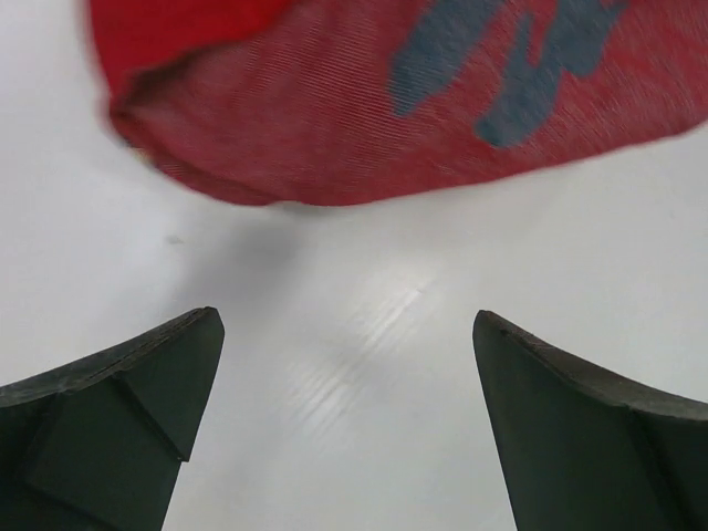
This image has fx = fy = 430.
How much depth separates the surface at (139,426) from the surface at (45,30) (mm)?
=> 131 mm
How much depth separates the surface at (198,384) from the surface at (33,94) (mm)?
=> 98 mm
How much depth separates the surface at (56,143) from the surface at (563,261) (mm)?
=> 82 mm
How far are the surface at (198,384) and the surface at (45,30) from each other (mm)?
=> 222 mm
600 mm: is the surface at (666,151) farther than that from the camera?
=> no
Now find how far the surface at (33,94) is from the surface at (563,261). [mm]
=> 347 mm
